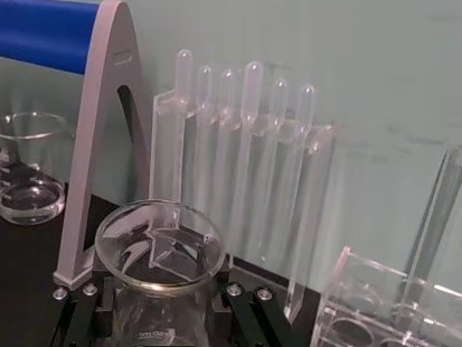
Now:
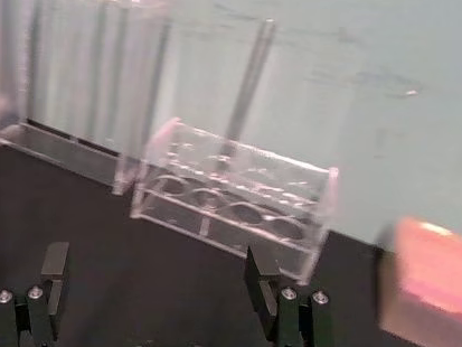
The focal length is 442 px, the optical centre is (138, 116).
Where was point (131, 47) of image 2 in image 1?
[290, 169]
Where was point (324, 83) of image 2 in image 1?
out of view
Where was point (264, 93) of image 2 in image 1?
[459, 226]
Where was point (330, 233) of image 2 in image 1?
out of view
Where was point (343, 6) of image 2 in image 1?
out of view
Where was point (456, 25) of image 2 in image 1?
out of view
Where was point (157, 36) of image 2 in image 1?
[325, 165]
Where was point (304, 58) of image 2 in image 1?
out of view
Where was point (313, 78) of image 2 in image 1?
out of view
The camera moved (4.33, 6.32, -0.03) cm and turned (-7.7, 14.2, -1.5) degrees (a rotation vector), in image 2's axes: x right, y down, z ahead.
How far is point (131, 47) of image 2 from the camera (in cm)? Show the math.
In image 1: (290, 169)
Lens distortion: small
Without the rotation = (290, 169) rotated by (7.7, -14.2, 1.5) degrees = (174, 110)
Shift in y = 110 − 47 = 63 px
Pixels from centre = 110 − 116 = -6 px
Depth = (focal length × move down − pixels from centre × move ahead) / shift = (442 × 6.32 − (-6) × (-0.03)) / 63 = (2793.44 − 0.18) / 63 = 2793.26 / 63 = 44.3 cm
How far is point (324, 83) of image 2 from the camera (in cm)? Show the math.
In image 1: out of view, so can't triangulate
Estimated depth ≈ 38.0 cm
